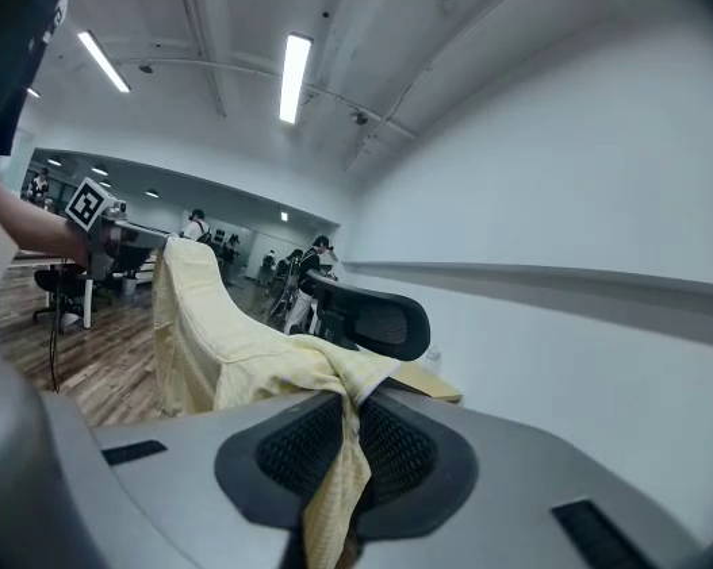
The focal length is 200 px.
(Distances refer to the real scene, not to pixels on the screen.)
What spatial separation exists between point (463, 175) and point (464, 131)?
466 millimetres

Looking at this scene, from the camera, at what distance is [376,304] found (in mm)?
420

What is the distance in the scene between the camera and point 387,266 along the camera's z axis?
2331mm

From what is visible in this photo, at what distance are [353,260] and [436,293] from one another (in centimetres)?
177.0

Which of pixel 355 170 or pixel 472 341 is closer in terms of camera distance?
pixel 472 341

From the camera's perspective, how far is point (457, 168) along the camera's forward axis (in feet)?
4.486

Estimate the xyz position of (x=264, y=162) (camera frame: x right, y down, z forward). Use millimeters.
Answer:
(-1608, -2135, 3108)

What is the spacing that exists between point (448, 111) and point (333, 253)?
2.869 meters

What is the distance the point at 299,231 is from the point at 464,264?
437.0 cm

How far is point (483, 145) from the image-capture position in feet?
3.735

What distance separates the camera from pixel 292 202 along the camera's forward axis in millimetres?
3384

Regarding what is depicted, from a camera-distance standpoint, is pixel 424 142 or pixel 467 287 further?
pixel 424 142

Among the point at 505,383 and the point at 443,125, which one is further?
the point at 443,125

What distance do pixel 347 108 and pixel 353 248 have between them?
6.536 feet

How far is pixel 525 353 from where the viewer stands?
0.784 m

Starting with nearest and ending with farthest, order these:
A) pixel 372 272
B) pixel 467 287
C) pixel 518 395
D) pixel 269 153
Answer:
1. pixel 518 395
2. pixel 467 287
3. pixel 372 272
4. pixel 269 153

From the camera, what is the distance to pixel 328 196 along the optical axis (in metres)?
3.581

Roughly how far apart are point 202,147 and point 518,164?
171.20 inches

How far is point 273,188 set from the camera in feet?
10.621

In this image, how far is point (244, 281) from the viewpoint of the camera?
4649 mm

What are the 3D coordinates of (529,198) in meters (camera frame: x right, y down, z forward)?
(0.873, -0.440, 0.806)

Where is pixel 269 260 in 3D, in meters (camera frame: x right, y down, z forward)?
(-2.081, -0.588, 4.691)

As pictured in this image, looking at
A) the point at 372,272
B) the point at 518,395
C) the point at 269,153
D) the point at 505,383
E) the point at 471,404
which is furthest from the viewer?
the point at 269,153
